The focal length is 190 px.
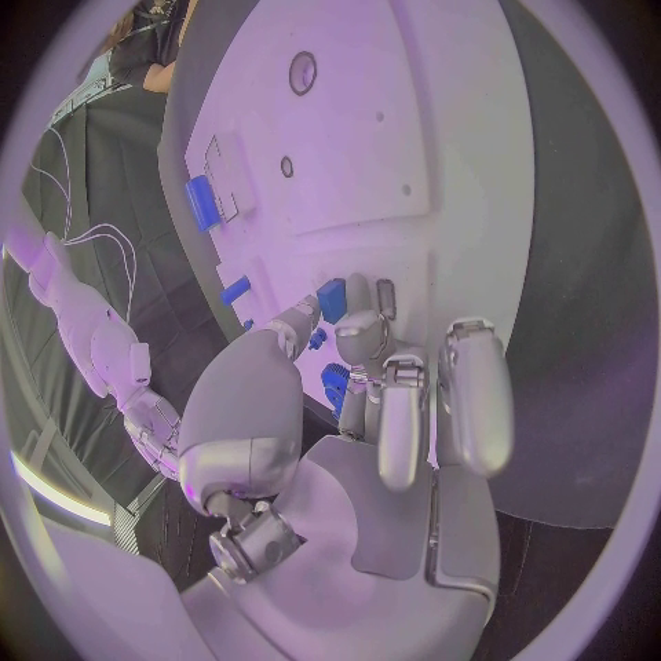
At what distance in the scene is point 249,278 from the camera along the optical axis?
218 millimetres

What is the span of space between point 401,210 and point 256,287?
0.187 m

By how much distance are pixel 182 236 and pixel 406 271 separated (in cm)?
66.6

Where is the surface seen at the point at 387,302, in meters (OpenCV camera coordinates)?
(0.034, -0.015, 0.115)

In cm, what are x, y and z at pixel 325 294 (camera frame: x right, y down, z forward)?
(-0.6, -2.0, 12.2)

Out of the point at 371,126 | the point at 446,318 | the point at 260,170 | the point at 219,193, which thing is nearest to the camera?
the point at 371,126

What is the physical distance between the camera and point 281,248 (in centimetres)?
16.4

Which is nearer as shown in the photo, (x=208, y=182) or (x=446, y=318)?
(x=446, y=318)

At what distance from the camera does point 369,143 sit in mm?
72

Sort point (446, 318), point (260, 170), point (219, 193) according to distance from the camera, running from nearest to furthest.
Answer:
point (446, 318)
point (260, 170)
point (219, 193)

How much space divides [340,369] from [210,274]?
41.6cm

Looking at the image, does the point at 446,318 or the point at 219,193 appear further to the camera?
the point at 219,193

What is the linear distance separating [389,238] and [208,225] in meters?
0.235

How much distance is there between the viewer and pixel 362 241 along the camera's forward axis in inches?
4.38

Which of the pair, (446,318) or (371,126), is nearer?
(371,126)

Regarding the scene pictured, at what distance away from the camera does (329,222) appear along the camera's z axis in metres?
0.111

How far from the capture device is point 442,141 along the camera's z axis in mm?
58

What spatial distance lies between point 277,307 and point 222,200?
12.1cm

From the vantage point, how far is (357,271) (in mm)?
119

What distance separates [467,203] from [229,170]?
0.183 metres

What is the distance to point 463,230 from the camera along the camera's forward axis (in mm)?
73

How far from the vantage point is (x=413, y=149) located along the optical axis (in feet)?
0.206

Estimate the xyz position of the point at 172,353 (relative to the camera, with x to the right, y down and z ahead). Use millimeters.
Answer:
(-1020, 106, 915)
